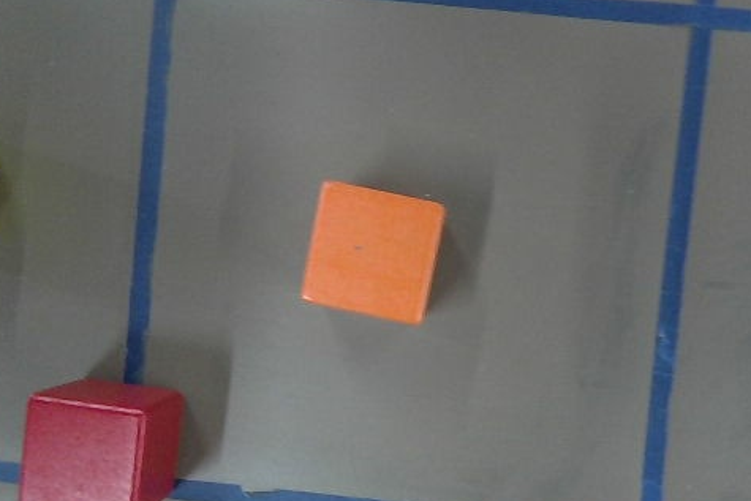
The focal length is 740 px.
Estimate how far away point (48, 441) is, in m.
0.297
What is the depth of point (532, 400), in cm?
34.2
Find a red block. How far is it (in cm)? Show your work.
Pixel: (101, 440)
Endpoints: (24, 442), (175, 460)
Apparent size = sqrt((175 - 24)^2 + (460 - 442)^2) = 152 px
True size ≈ 6.4 cm
Distance from the camera = focal length * true size / apparent size = 740 * 6.4 / 152 = 31.2 cm
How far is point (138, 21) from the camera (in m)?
0.336
